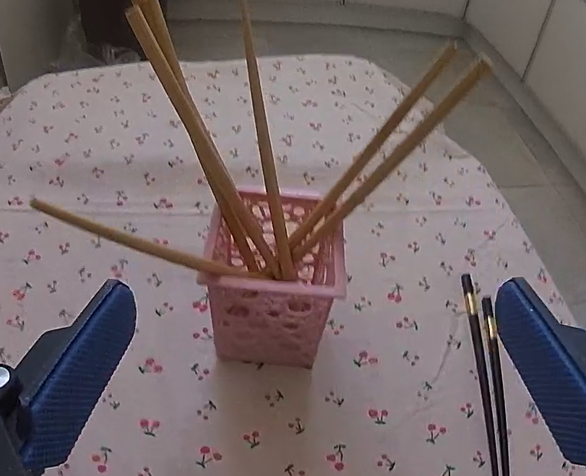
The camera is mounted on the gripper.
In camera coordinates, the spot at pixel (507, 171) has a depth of 0.873 m.
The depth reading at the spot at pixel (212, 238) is 0.246 m.
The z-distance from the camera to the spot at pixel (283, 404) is 0.286 m.
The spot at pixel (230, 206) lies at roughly 0.251 m from the camera.
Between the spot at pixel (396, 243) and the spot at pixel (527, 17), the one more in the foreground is the spot at pixel (396, 243).
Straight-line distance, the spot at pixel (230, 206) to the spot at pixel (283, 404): 0.137 m.
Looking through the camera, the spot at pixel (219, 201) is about 0.250 m away.
